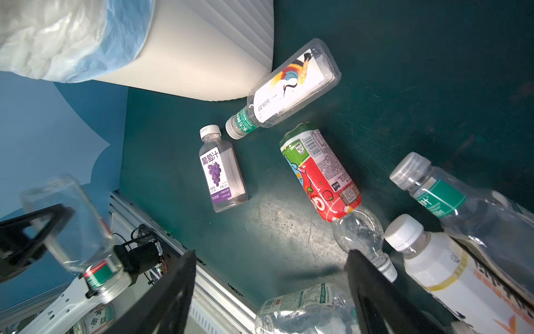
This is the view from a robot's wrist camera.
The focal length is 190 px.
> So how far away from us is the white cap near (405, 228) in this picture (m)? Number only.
0.211
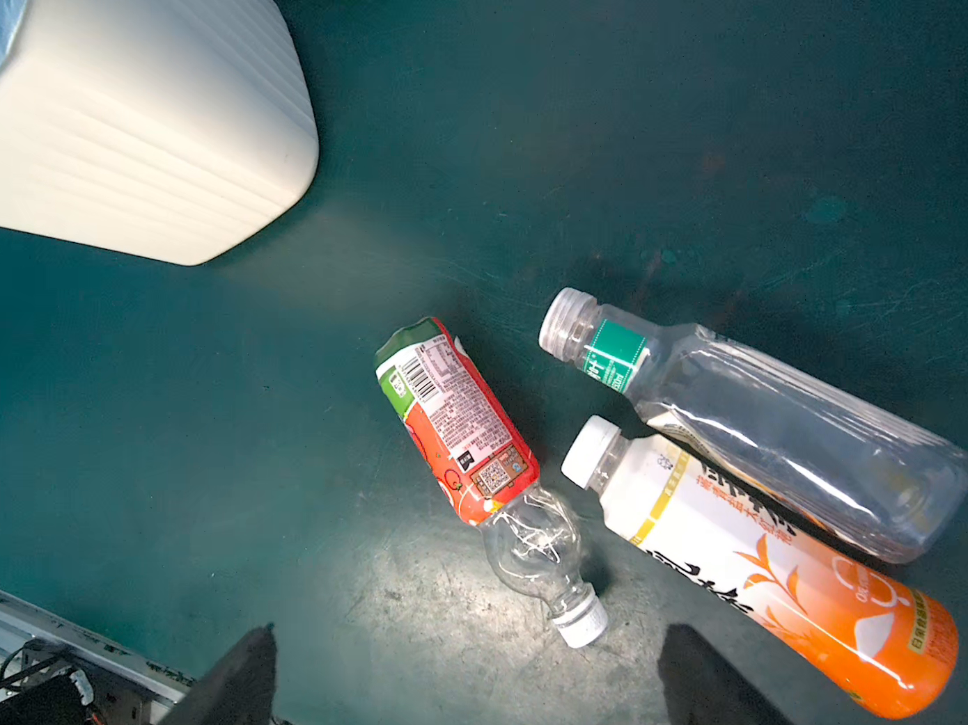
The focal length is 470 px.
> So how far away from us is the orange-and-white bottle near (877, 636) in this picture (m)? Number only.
0.213
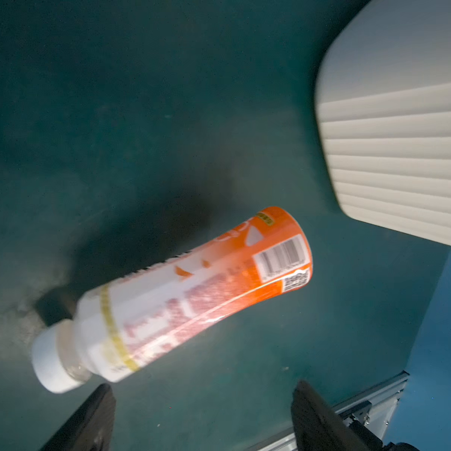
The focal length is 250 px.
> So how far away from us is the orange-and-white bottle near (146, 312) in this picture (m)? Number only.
0.149
